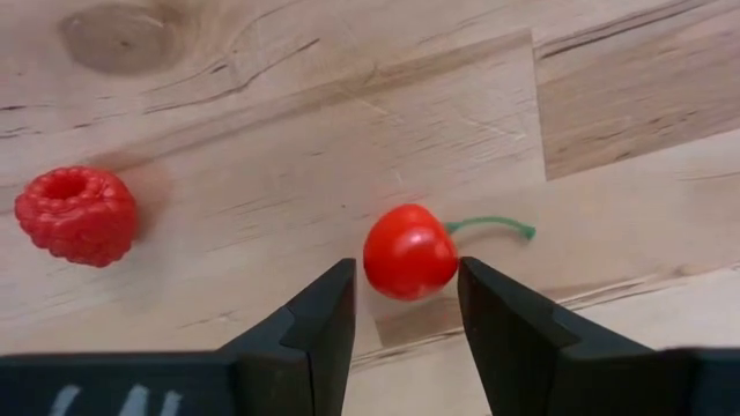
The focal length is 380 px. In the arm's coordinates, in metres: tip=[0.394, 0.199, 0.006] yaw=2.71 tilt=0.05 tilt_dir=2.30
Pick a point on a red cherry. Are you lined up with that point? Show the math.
Red cherry: pixel (409, 251)
Spot straight below the gripper: (414, 273)
Offset right in the picture ≈ -0.002 m
Offset up in the picture ≈ 0.009 m
Picture right, in the arm's axes = (cos(yaw), sin(yaw)) = (cos(2.71), sin(2.71)) = (-0.908, 0.418)
Picture up, in the arm's axes = (-sin(yaw), cos(yaw)) = (-0.418, -0.908)
Move = offset right × picture right + offset up × picture up = -0.002 × (-0.908, 0.418) + 0.009 × (-0.418, -0.908) = (-0.002, -0.009) m
Goal = tip + move = (0.394, 0.199) + (-0.002, -0.009) = (0.392, 0.190) m
Distance to move = √((-0.002)² + (-0.009)²) = 0.009 m
Lined up (within 0.02 m)? 0.009 < 0.02, so yes
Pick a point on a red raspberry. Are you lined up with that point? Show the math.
Red raspberry: pixel (76, 216)
Spot straight below the gripper: (414, 273)
Offset right in the picture ≈ -0.081 m
Offset up in the picture ≈ 0.025 m
Picture right, in the arm's axes = (cos(yaw), sin(yaw)) = (cos(2.71), sin(2.71)) = (-0.908, 0.418)
Picture up, in the arm's axes = (-sin(yaw), cos(yaw)) = (-0.418, -0.908)
Move = offset right × picture right + offset up × picture up = -0.081 × (-0.908, 0.418) + 0.025 × (-0.418, -0.908) = (0.063, -0.057) m
Goal = tip + move = (0.394, 0.199) + (0.063, -0.057) = (0.457, 0.142) m
Distance to move = √(0.063² + (-0.057)²) = 0.085 m
Lined up (within 0.02 m)? 0.085 ≥ 0.02, so no
